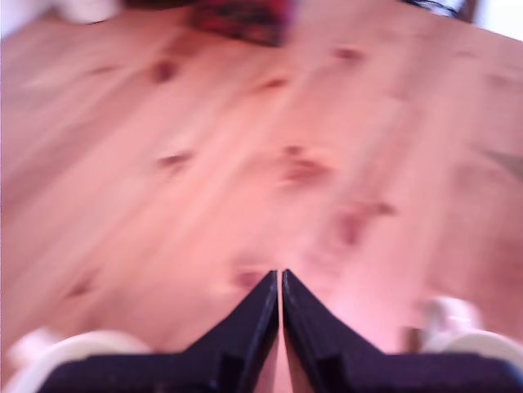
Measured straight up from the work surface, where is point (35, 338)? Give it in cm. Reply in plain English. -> It's 6.1 cm up.
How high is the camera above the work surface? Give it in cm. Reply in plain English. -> It's 29.8 cm up.
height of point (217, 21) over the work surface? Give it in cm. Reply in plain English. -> Its height is 1.7 cm.
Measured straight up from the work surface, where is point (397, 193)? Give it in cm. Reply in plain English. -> Its height is 0.0 cm.
